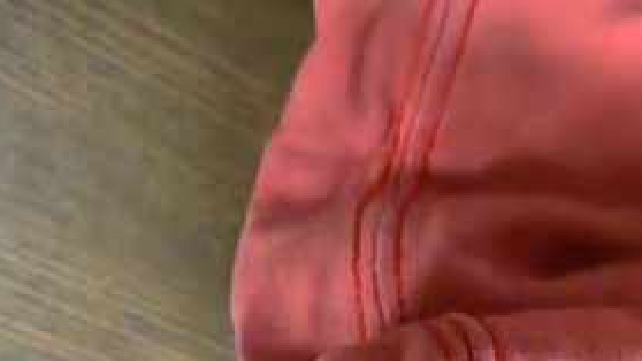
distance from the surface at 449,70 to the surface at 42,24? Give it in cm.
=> The distance is about 7.0cm.
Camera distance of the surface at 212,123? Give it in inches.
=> About 5.5in.
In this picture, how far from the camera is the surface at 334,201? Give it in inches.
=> Somewhere near 5.4in.
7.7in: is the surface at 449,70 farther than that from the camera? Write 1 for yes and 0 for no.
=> 0
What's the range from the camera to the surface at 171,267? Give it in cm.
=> Maybe 14.6cm.
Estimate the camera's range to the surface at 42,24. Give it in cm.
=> Looks like 13.7cm.
